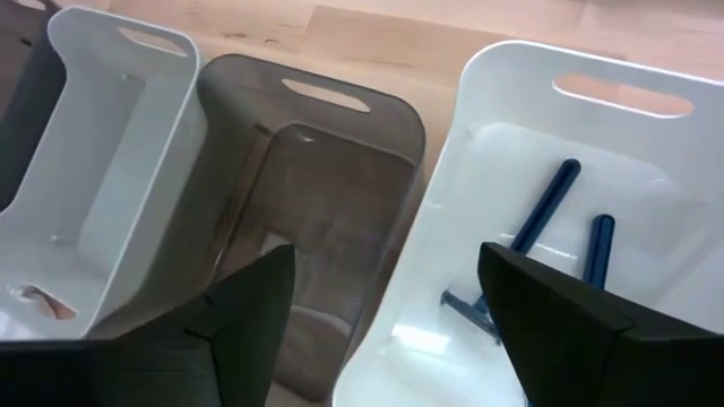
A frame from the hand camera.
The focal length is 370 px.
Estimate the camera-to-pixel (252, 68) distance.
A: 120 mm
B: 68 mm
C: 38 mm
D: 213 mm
D: 213 mm
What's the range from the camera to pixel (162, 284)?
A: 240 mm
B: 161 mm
A: 240 mm
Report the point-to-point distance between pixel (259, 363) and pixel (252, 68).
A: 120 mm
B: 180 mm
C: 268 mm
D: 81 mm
B: 180 mm
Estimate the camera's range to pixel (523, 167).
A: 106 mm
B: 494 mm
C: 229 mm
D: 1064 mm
C: 229 mm
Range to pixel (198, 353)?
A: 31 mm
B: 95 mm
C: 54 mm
C: 54 mm
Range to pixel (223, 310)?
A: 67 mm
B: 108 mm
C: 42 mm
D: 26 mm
A: 67 mm
